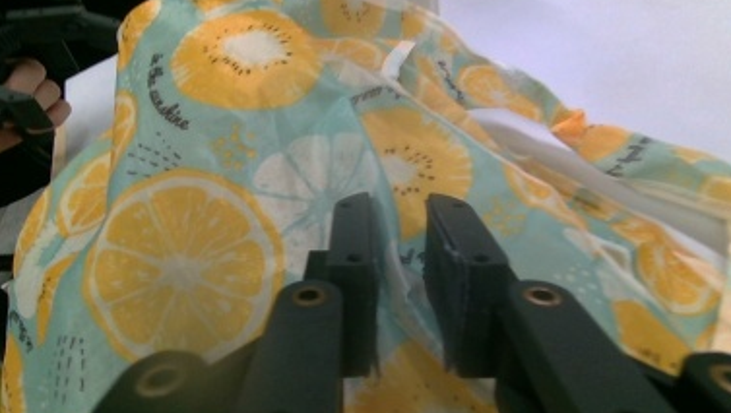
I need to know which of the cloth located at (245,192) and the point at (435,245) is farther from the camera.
the cloth located at (245,192)
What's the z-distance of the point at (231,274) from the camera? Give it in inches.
approximately 3.9in
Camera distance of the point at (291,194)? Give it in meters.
approximately 0.120m
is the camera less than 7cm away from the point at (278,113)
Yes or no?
no
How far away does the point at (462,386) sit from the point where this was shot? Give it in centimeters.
approximately 8.7cm
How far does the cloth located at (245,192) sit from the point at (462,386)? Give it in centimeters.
approximately 7.4cm
